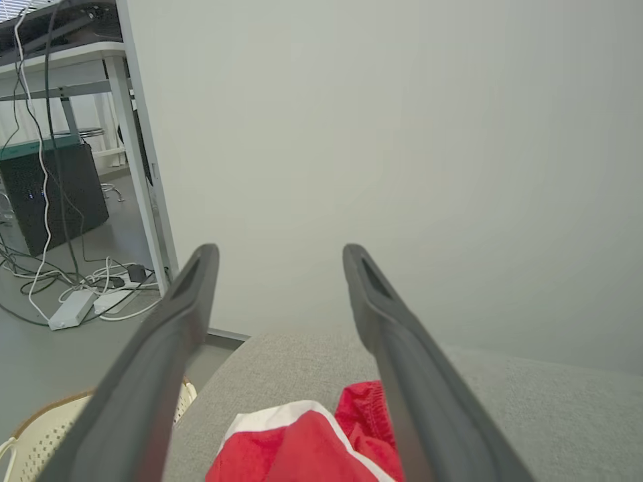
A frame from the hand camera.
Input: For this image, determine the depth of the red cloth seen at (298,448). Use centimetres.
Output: 20.4 centimetres
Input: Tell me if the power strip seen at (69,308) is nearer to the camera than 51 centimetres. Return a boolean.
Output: False
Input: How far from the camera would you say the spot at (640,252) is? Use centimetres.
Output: 52.6 centimetres
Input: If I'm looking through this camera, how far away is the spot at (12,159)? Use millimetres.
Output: 1265 millimetres
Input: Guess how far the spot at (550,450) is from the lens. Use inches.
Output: 10.6 inches
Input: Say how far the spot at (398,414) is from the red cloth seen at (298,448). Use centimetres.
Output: 16.9 centimetres
